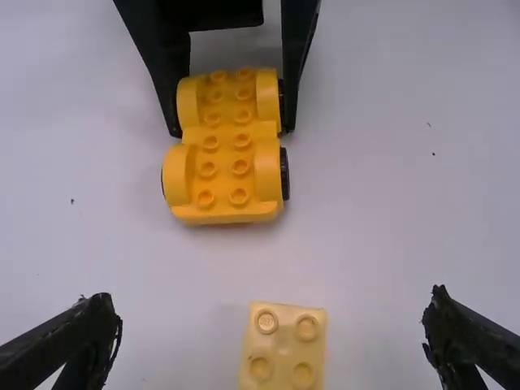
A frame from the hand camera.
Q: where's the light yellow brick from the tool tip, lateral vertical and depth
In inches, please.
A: The light yellow brick is 0.3 inches right, 1.4 inches down and 0.6 inches forward.
